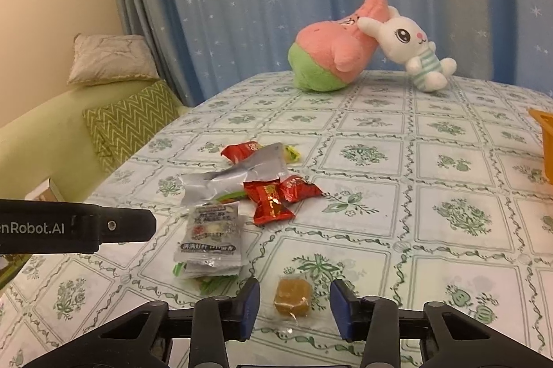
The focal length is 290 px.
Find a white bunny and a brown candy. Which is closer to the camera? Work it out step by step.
White bunny: pixel (416, 47), depth: about 41.1 cm
Brown candy: pixel (291, 295), depth: about 16.7 cm
Compare the depths: 16.7 < 41.1
Closer: brown candy
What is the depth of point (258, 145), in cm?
30.9
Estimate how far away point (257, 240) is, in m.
0.225
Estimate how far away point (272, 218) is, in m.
0.232
